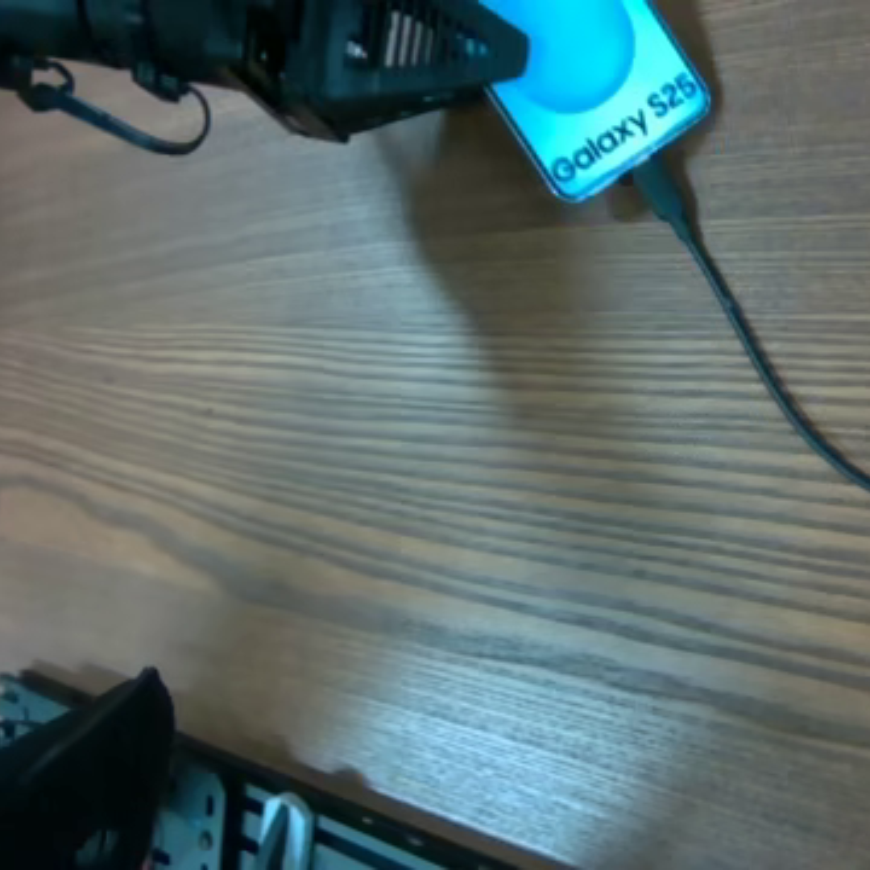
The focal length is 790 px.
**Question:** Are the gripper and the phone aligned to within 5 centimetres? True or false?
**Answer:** false

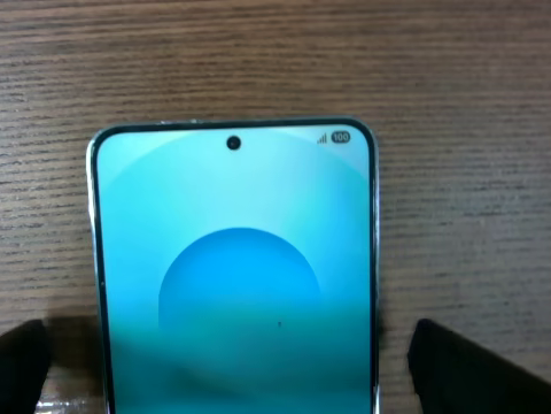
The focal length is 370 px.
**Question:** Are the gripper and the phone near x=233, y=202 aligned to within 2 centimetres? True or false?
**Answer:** false

